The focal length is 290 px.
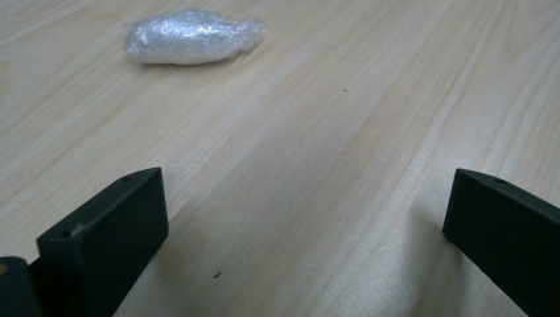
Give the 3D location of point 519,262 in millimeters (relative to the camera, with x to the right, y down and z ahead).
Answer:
(53, 23, 63)

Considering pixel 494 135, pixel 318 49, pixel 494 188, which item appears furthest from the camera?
pixel 318 49

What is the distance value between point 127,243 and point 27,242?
2.33 inches

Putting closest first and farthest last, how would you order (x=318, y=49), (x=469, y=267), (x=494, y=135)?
(x=469, y=267)
(x=494, y=135)
(x=318, y=49)

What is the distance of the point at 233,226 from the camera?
0.10 meters

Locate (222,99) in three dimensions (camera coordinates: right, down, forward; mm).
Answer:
(-25, -25, 122)

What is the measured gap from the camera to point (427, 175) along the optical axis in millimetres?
107

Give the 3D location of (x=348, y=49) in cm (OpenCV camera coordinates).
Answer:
(3.2, -5.2, 13.6)

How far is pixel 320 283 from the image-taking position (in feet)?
0.30

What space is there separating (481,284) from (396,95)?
0.08 metres

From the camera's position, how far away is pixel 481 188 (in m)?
0.07

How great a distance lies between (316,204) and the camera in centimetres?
10.2

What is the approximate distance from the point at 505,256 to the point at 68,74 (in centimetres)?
17.2

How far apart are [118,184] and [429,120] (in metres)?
0.12

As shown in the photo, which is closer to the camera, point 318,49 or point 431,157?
point 431,157

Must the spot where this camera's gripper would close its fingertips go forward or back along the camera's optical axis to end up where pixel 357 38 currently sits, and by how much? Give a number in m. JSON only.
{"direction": "forward", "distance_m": 0.025}

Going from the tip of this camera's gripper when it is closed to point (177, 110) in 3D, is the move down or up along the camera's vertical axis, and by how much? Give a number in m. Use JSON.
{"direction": "up", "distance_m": 0.028}

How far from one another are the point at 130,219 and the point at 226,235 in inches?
1.45

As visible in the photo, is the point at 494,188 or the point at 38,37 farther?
the point at 38,37

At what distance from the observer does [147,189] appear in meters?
0.07

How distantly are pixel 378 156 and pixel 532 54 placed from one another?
98 millimetres

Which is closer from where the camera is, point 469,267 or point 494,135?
point 469,267

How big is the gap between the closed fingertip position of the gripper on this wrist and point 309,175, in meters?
0.007

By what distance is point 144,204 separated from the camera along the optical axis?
72mm

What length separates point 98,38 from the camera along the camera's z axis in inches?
5.48

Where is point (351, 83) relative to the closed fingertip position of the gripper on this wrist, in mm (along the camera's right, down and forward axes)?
(22, -41, 13)

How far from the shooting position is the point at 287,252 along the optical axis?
0.10 meters
